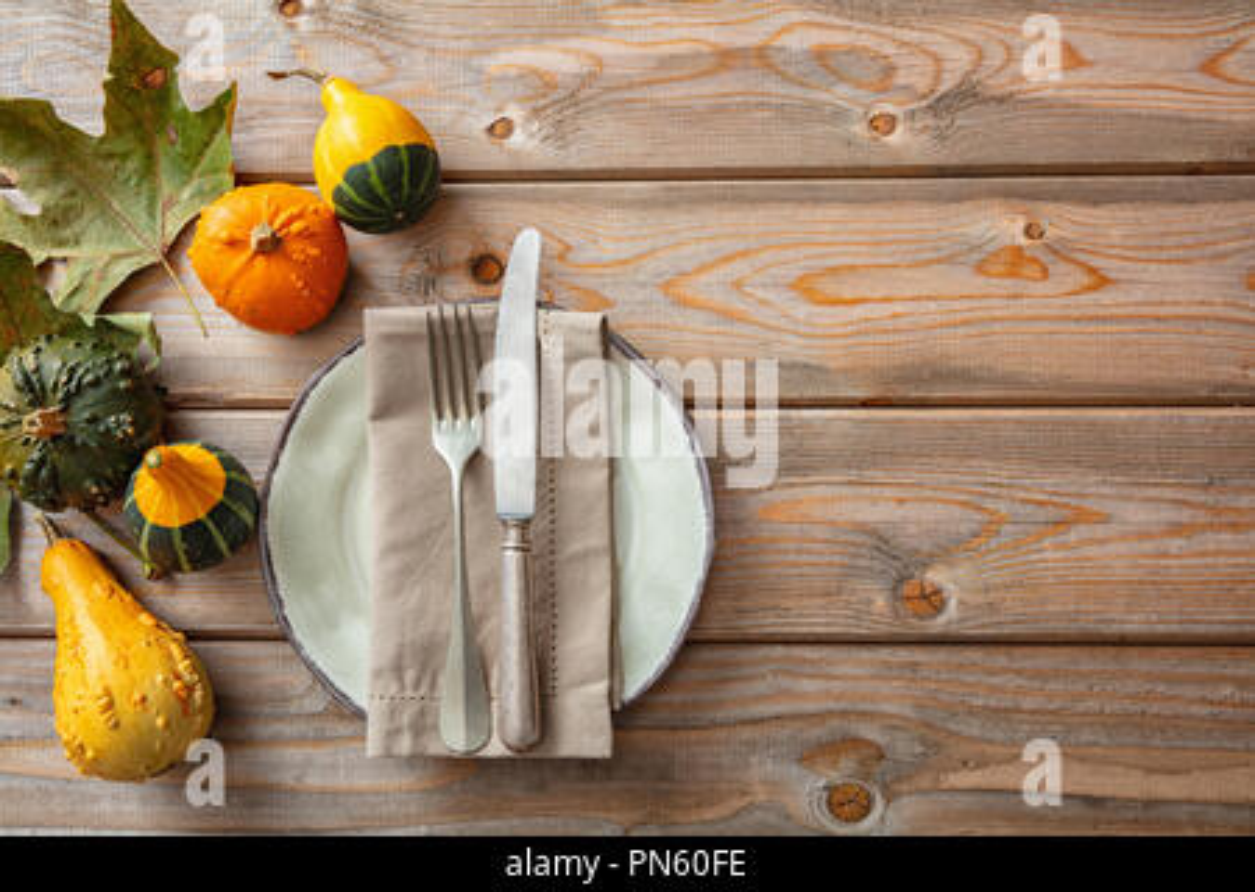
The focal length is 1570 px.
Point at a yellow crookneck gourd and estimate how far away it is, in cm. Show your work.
Position in the image: (118, 673)
Endpoints: (46, 519), (160, 770)
Apparent size = √((160 − 46)² + (770 − 519)²) = 276 px
True size ≈ 12.5 cm
Distance from the camera = focal length × true size / apparent size = 1570 × 12.5 / 276 = 71.1 cm
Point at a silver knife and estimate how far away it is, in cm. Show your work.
Position in the image: (520, 491)
Endpoints: (514, 748), (525, 229)
Apparent size = √((525 − 514)² + (748 − 229)²) = 519 px
True size ≈ 23.7 cm
Distance from the camera = focal length × true size / apparent size = 1570 × 23.7 / 519 = 71.7 cm
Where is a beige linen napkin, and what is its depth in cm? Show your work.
Position in the image: (428, 550)
Endpoints: (428, 310), (506, 751)
Apparent size = √((506 − 428)² + (751 − 310)²) = 448 px
True size ≈ 20.9 cm
Distance from the camera = focal length × true size / apparent size = 1570 × 20.9 / 448 = 73.2 cm
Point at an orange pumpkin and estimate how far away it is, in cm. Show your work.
Position in the image: (271, 257)
Endpoints: (202, 213), (338, 299)
Apparent size = √((338 − 202)² + (299 − 213)²) = 161 px
True size ≈ 7.4 cm
Distance from the camera = focal length × true size / apparent size = 1570 × 7.4 / 161 = 72.2 cm
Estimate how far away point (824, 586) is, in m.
0.756
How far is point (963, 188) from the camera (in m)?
0.770
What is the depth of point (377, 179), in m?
0.718
